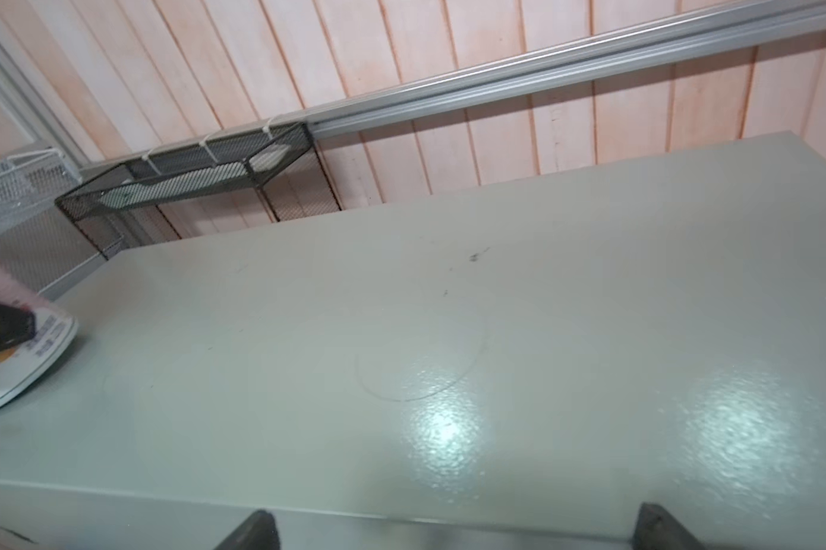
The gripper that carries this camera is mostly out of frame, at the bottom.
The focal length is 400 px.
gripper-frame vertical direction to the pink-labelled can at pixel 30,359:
down
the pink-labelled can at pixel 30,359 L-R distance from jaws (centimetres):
left by 24.5
